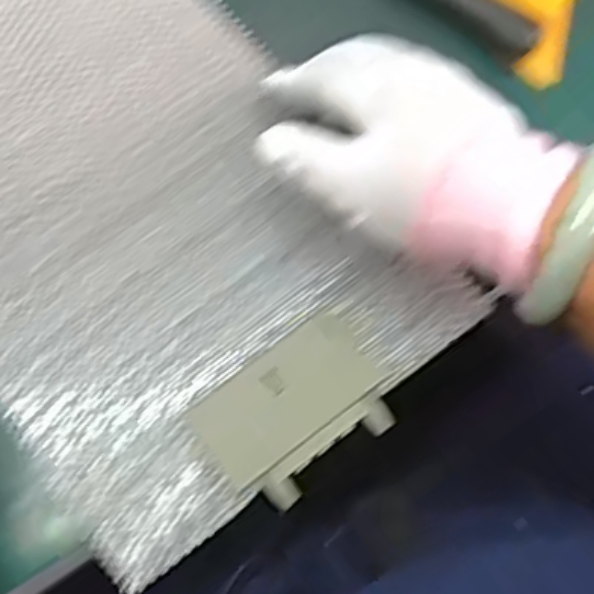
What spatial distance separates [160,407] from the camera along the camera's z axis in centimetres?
37.6

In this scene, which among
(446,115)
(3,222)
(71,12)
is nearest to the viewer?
(446,115)

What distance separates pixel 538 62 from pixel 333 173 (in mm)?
149

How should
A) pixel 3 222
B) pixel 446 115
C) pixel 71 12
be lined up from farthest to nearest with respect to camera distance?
1. pixel 71 12
2. pixel 3 222
3. pixel 446 115

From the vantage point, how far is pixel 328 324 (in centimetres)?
39.0

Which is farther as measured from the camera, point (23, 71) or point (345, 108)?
point (23, 71)

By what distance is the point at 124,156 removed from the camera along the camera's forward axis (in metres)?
0.417

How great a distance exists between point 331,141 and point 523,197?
0.262 feet

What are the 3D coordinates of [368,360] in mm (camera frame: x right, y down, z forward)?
(31, 28, 385)

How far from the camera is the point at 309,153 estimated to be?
0.359 m

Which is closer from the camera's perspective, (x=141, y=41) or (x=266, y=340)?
(x=266, y=340)

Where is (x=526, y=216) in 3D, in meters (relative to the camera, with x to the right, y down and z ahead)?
(0.082, -0.029, 0.322)

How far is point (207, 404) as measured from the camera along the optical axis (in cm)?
37.8

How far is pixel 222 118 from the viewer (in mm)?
419

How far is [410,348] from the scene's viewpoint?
1.268 feet

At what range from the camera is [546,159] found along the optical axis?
0.335 meters

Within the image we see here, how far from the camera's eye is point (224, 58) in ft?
1.415

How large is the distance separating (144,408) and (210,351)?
0.129 ft

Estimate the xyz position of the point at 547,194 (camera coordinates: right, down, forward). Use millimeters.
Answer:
(90, -37, 323)

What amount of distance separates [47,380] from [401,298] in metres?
0.161

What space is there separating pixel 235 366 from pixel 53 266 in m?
0.098

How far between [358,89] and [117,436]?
0.179m
